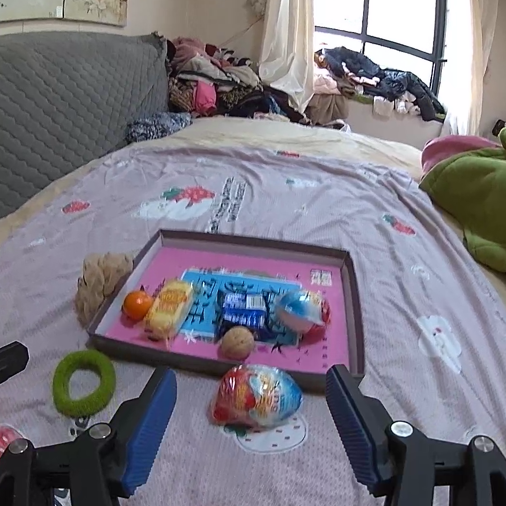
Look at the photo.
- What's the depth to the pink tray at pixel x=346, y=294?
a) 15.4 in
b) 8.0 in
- a
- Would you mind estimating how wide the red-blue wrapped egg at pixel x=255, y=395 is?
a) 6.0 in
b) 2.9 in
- b
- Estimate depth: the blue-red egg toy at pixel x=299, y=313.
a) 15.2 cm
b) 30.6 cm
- b
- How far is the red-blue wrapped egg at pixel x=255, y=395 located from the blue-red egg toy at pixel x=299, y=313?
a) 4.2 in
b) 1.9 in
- a
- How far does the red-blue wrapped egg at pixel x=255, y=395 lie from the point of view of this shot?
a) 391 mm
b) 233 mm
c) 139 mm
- b
